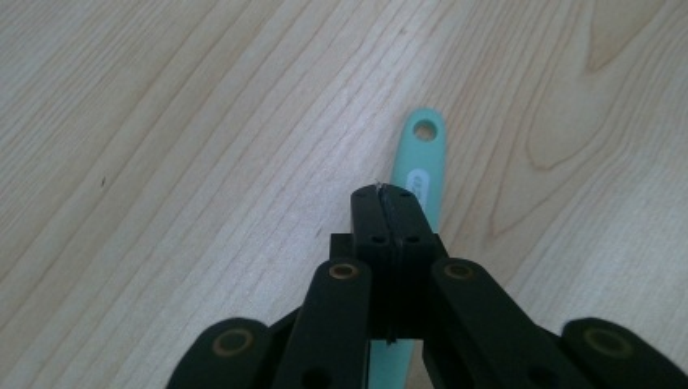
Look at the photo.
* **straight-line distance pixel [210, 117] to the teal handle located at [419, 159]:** 0.077 m.
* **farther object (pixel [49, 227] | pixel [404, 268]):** Pixel [49, 227].
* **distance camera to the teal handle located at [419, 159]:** 0.105 m.
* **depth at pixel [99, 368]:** 0.117 m.
